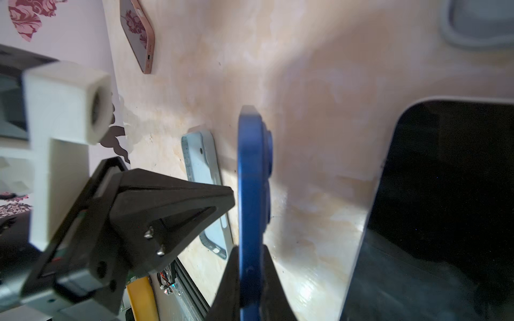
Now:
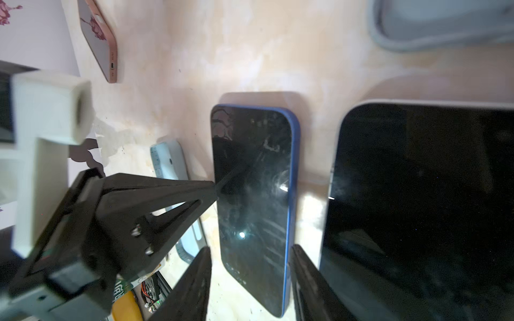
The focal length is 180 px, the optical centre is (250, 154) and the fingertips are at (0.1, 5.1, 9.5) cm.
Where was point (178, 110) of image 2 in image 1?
[214, 101]
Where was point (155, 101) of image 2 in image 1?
[190, 92]
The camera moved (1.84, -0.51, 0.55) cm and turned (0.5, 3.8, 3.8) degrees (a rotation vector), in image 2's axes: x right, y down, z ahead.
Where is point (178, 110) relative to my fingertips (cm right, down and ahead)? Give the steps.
Same point in image 1: (214, 101)
Lens distortion: small
Without the rotation = (214, 101) rotated by (-0.5, -3.8, -3.8) degrees = (198, 105)
Disparity in x = 198 - 178 = 20 px
Pixels from centre = 198 - 250 = -52 px
Depth = (focal length * move right - pixels from centre * move ahead) / disparity = (180 * 1.84 - (-52) * 0.55) / 20 = (331.2 - (-28.6)) / 20 = 359.8 / 20 = 18.0 cm
Right of the camera ≈ -7.2 cm
Down from the camera ≈ -4.1 cm
From the fingertips = (right, down, depth) - fingertips = (-7.2, -4.1, 18.0) - (0.1, 5.1, 9.5) = (-7.3, -9.2, 8.5) cm
Between the fingers? no
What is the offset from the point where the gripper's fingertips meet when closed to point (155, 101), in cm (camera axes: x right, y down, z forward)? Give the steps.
Same point in image 1: (190, 92)
Lens distortion: small
Without the rotation = (190, 92) rotated by (-0.5, -3.8, -3.8) degrees = (173, 97)
Disparity in x = 173 - 155 = 18 px
Pixels from centre = 173 - 250 = -77 px
Depth = (focal length * move right - pixels from centre * move ahead) / disparity = (180 * 1.84 - (-77) * 0.55) / 18 = (331.2 - (-42.35)) / 18 = 373.55 / 18 = 20.8 cm
Right of the camera ≈ -11.0 cm
Down from the camera ≈ -5.7 cm
From the fingertips = (right, down, depth) - fingertips = (-11.0, -5.7, 20.8) - (0.1, 5.1, 9.5) = (-11.1, -10.8, 11.3) cm
Between the fingers? no
